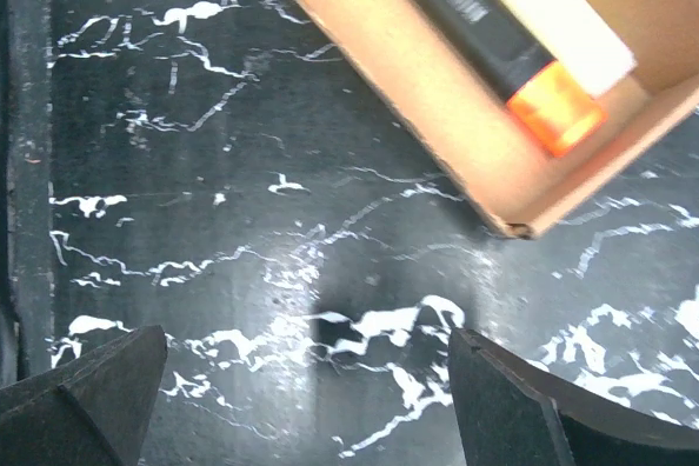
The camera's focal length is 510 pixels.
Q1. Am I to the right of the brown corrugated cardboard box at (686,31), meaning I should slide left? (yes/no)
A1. No.

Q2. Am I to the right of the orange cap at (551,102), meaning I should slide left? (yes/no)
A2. No.

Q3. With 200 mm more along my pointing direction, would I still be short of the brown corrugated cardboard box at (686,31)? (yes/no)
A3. No.

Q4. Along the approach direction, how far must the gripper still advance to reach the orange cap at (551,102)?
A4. 11.0 cm.

